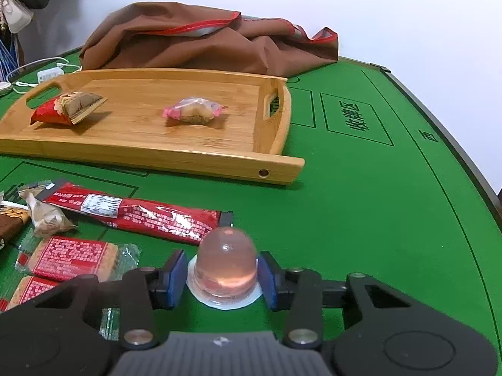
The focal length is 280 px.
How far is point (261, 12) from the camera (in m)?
0.744
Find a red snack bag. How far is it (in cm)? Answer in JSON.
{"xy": [157, 219], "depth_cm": 18.8}
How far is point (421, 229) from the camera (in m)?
0.205
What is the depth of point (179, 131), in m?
0.292
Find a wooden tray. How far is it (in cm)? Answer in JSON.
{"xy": [127, 130], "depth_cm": 29.1}
